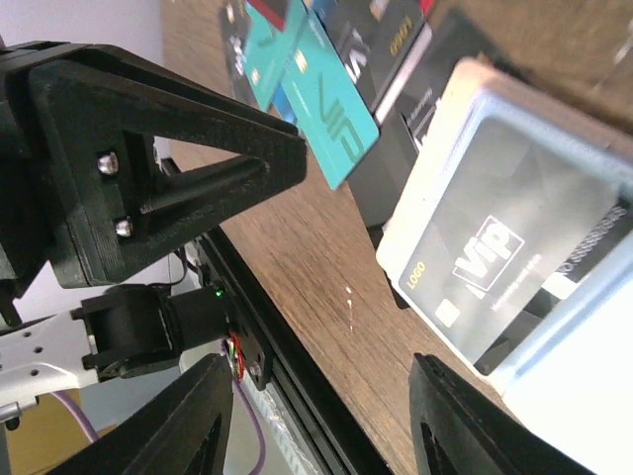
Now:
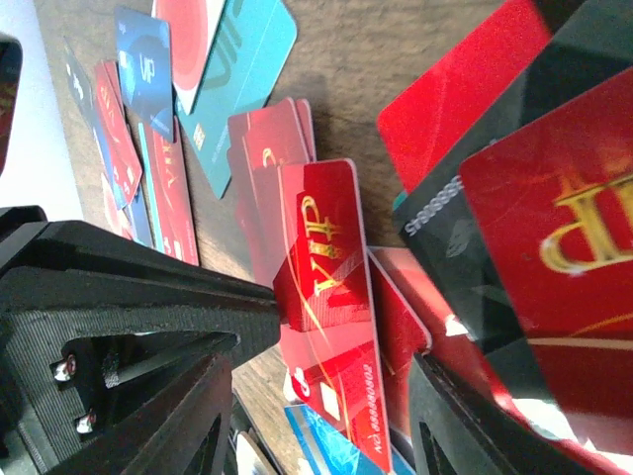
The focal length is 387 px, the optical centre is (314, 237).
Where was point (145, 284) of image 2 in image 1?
moved
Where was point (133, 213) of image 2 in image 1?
out of view
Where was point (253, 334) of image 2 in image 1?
moved
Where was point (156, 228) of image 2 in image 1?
out of view
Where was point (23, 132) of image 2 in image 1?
out of view
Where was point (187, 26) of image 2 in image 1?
out of view
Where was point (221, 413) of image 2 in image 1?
on the gripper
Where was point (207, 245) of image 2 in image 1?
out of view
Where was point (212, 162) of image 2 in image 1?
out of view
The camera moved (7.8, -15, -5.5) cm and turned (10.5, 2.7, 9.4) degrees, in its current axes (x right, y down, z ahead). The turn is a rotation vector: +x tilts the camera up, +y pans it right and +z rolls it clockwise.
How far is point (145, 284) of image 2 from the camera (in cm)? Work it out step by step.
Same point in image 1: it moved, so can't triangulate
Estimated depth ≈ 11.4 cm
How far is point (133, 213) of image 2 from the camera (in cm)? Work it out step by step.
Same point in image 1: out of view, so can't triangulate
Estimated depth ≈ 29.2 cm
